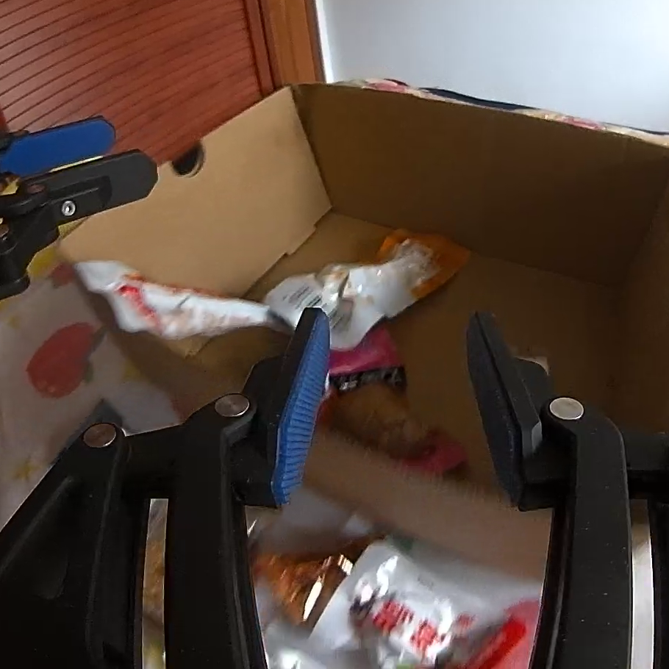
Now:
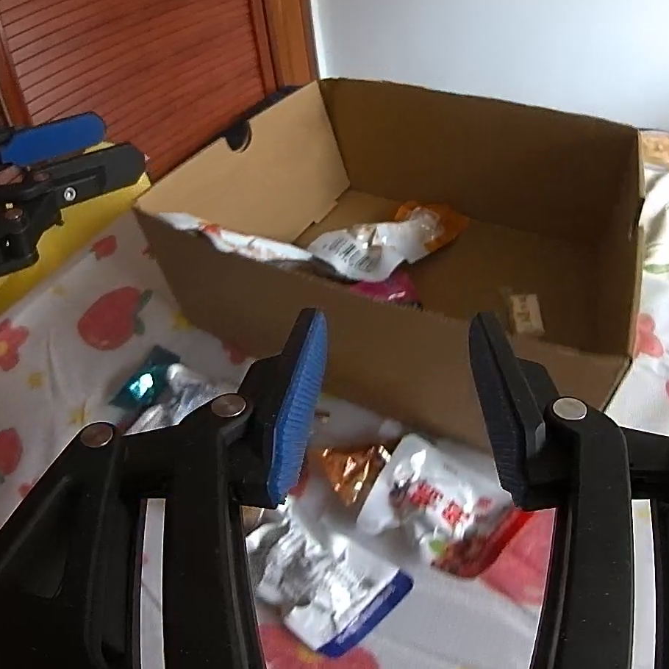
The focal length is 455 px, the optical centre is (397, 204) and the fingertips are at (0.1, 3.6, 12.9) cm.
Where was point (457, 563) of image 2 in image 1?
out of view
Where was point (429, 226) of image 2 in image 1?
[419, 266]
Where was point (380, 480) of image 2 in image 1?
[338, 594]
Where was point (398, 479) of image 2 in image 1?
[361, 594]
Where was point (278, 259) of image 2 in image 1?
[218, 323]
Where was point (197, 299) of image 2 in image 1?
[138, 352]
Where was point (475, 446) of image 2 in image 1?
[457, 555]
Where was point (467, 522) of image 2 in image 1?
[441, 644]
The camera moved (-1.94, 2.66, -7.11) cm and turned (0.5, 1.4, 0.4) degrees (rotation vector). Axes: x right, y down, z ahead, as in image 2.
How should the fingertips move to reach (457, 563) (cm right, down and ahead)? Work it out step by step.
Match in image 1: out of view, so can't triangulate
Depth ≈ 17.8 cm
Right of the camera ≈ 3.1 cm
Down from the camera ≈ 18.5 cm
Offset = (right, down, depth) − fingertips = (3.1, 18.5, 17.8) − (0.1, 3.6, 12.9) = (3.0, 14.9, 4.9) cm
Between the fingers? no
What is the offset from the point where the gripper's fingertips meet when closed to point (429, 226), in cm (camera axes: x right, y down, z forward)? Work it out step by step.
Match in image 1: (419, 266)
Lens distortion: small
Corrected for the turn = (419, 266) rotated by (-0.5, -1.4, -0.4) degrees = (408, 270)
Disparity in y = 270 − 226 = 44 px
Pixels from centre = 270 − 204 = 66 px
Depth = (focal length × move down − pixels from centre × move ahead) / disparity = (455 × 2.66 − 66 × (-7.11)) / 44 = (1210.3 − (-469.26)) / 44 = 1679.56 / 44 = 38.2 cm
Right of the camera = (x − centre x) × depth / focal length = (429 − 397) × 38.2 / 455 = 2.7 cm
Down from the camera = (y − centre y) × depth / focal length = (226 − 204) × 38.2 / 455 = 1.8 cm
Offset = (right, down, depth) − fingertips = (2.7, 1.8, 38.2) − (0.1, 3.6, 12.9) = (2.6, -1.8, 25.3) cm
Between the fingers? no
